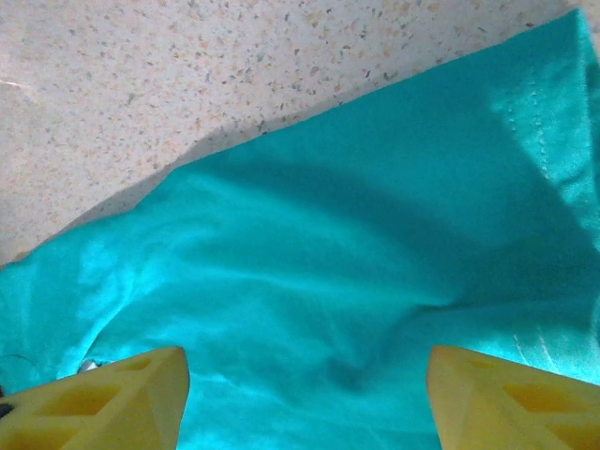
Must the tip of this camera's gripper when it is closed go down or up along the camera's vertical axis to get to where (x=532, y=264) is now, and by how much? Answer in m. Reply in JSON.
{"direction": "up", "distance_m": 0.023}

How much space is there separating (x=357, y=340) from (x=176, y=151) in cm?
13.8

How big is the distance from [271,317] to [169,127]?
0.388 feet

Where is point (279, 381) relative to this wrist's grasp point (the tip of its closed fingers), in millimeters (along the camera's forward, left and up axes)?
(85, 12, -39)

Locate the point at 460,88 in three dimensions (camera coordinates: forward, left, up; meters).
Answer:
(0.117, -0.051, 0.045)

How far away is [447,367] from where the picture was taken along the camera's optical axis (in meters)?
0.081

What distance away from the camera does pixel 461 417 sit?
0.246 ft

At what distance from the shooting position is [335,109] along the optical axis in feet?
0.461

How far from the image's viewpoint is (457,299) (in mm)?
127

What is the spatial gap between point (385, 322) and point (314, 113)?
90 millimetres

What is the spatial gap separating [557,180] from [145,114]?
204 millimetres

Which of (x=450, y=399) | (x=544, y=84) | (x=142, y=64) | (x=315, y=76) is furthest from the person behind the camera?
(x=142, y=64)

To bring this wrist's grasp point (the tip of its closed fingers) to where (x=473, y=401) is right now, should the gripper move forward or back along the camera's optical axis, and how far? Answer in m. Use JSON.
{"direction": "back", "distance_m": 0.024}

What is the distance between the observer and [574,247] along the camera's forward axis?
0.110 m

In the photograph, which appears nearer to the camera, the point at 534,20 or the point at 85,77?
the point at 534,20

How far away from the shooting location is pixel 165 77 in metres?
0.199

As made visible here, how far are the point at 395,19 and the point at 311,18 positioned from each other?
0.117 feet

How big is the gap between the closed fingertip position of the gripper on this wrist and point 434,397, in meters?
0.032

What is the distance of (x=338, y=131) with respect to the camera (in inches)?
5.61

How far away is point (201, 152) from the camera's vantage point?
0.193 m

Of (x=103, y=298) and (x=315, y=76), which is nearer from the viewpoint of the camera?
(x=315, y=76)

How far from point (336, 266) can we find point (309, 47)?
0.090 m

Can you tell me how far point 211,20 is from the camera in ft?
0.576

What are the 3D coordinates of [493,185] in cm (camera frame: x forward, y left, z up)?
(11.8, -6.2, 1.4)

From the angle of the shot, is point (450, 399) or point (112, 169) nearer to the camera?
point (450, 399)

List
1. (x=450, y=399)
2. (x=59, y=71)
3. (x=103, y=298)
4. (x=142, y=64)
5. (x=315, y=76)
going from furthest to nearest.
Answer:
(x=59, y=71)
(x=103, y=298)
(x=142, y=64)
(x=315, y=76)
(x=450, y=399)

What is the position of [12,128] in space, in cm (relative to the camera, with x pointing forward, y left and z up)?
(30.9, 24.5, 8.5)
